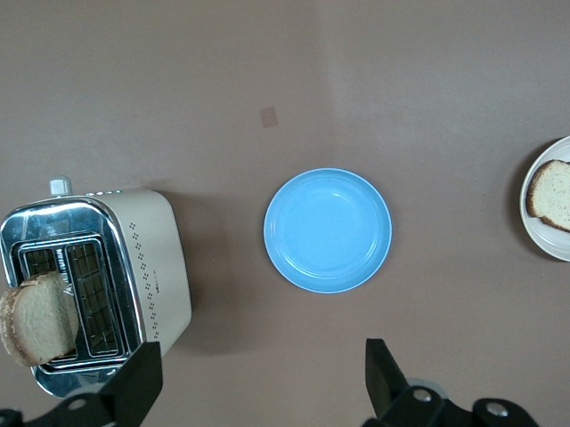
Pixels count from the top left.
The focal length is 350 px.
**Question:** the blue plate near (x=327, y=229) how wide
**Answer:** Roughly 19.9 cm.

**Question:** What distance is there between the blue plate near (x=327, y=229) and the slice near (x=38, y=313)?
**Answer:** Roughly 39.5 cm.

